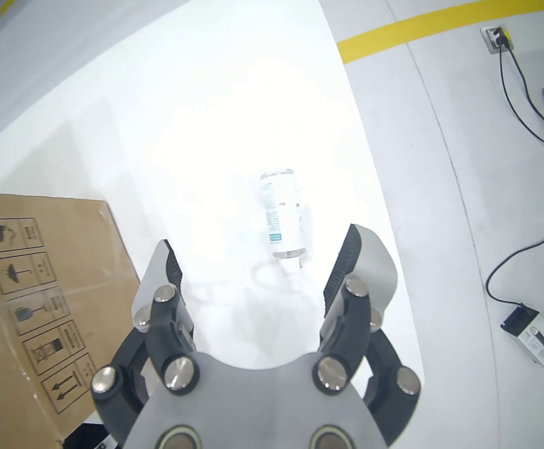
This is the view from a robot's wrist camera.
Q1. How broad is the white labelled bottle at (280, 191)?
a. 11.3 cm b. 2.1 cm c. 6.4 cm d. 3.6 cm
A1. d

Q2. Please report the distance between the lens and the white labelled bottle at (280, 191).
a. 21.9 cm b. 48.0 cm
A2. a

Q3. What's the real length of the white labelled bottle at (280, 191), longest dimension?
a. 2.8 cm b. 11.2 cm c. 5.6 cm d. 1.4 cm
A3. b

